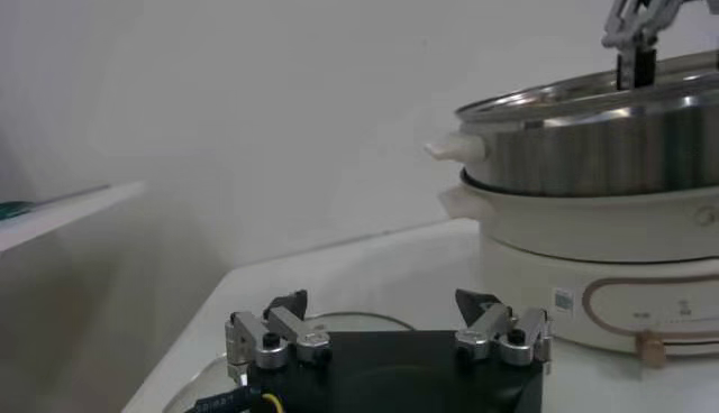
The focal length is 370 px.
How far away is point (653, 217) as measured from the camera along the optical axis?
0.842 feet

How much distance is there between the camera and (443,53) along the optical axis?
2.080 ft

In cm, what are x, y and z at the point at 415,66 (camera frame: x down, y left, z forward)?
(-24.8, -9.0, 63.9)

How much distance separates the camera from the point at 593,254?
28.6 cm

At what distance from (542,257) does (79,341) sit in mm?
906

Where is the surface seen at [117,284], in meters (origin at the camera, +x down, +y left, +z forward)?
(0.149, 0.493, 0.734)

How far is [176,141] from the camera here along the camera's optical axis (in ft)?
2.160

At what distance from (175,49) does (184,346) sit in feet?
1.558

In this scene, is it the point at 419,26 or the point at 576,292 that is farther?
the point at 419,26

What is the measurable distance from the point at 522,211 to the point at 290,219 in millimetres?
481

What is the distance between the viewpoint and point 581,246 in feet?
0.950

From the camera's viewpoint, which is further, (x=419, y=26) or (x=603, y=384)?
(x=419, y=26)

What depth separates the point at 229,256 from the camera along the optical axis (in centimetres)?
72.5

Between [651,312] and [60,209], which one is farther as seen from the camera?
[60,209]

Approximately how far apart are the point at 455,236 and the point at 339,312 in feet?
0.851

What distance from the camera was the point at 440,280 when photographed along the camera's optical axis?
1.665 feet

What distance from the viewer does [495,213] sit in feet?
1.124
